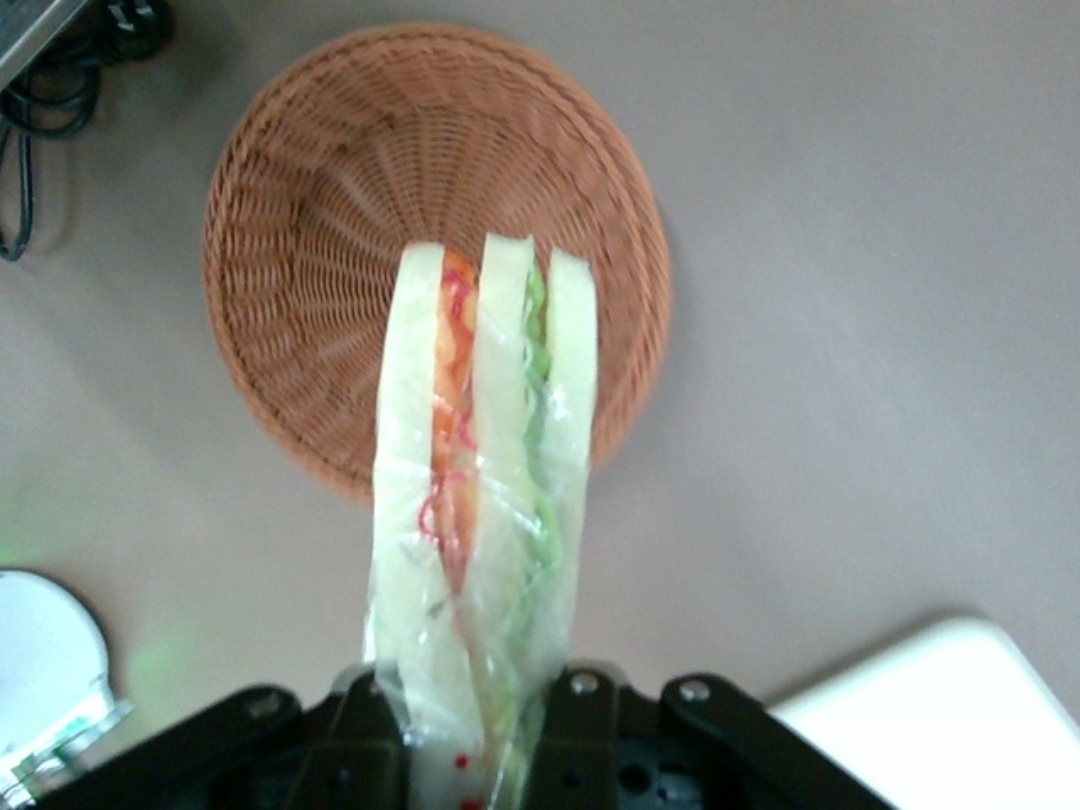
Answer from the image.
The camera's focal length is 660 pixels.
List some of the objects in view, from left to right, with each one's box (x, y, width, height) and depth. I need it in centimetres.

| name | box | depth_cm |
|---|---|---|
| round white object | [0, 570, 111, 193] | 56.8 |
| brown wicker basket | [204, 24, 466, 477] | 41.1 |
| white rectangular object | [771, 618, 309, 192] | 45.9 |

